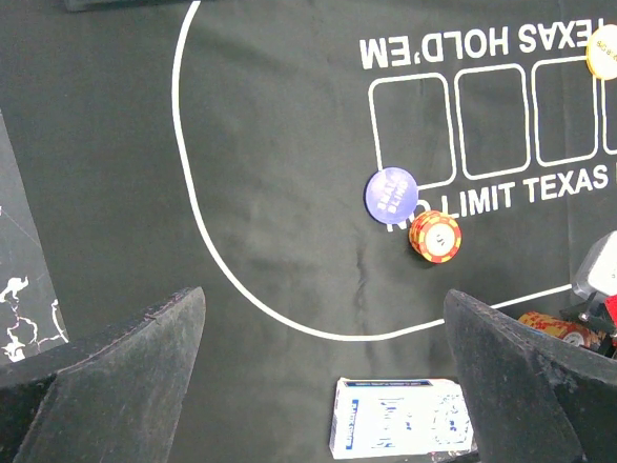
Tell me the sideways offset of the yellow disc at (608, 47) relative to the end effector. 262 mm to the right.
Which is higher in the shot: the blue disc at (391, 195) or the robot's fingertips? The blue disc at (391, 195).
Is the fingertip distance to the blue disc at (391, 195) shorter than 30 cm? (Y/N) Y.
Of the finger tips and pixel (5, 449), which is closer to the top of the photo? The finger tips.
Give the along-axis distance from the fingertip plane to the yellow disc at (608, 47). 307 mm.
